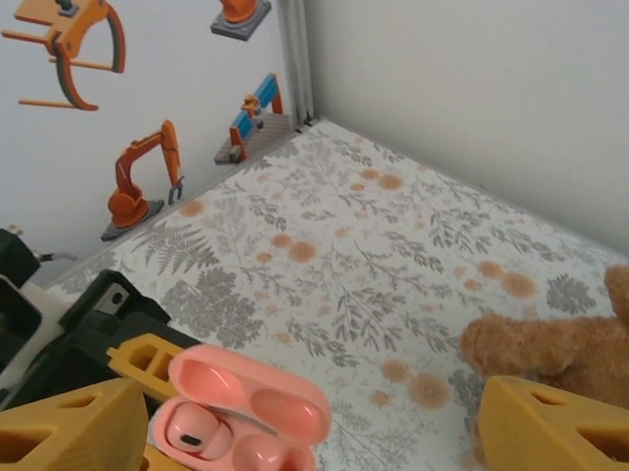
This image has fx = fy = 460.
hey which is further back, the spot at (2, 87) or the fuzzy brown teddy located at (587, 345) the spot at (2, 87)
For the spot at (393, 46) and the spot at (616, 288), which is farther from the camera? the spot at (393, 46)
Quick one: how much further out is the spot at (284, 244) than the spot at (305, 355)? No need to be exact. 13 cm
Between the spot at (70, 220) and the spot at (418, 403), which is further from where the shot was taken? the spot at (70, 220)
